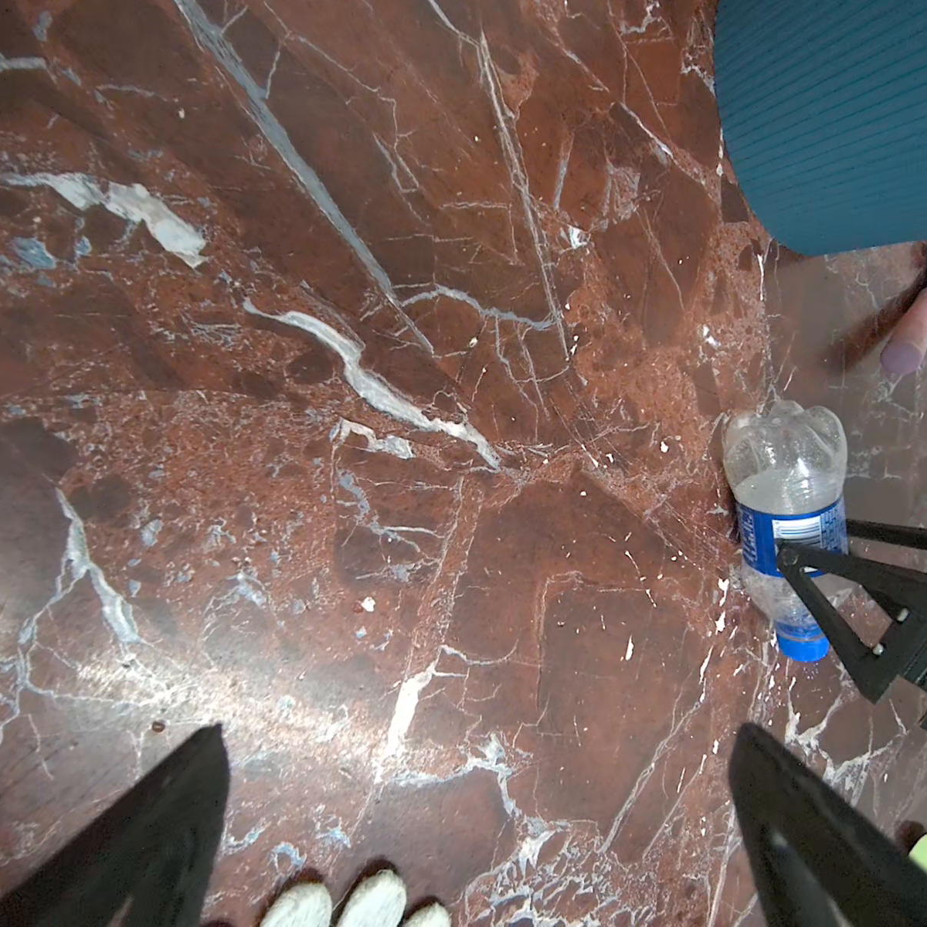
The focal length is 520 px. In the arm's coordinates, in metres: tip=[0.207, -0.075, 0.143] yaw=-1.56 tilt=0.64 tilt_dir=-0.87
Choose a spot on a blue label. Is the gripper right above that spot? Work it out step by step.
Blue label: pixel (817, 529)
Spot straight below the gripper: (304, 573)
Offset right in the picture ≈ 0.280 m
Offset up in the picture ≈ -0.002 m
Picture right, in the arm's axes = (cos(yaw), sin(yaw)) = (cos(-1.56), sin(-1.56)) = (0.011, -1.000)
Picture up, in the arm's axes = (-sin(yaw), cos(yaw)) = (1.000, 0.011)
Move = offset right * picture right + offset up * picture up = 0.280 * (0.011, -1.000) + (-0.002) * (1.000, 0.011) = (0.001, -0.280) m
New position = tip + move = (0.207, -0.075) + (0.001, -0.280) = (0.208, -0.355) m
Length of the move = sqrt(0.001^2 + (-0.280)^2) = 0.280 m
Lined up (within 0.02 m)? 0.280 >= 0.02, so no
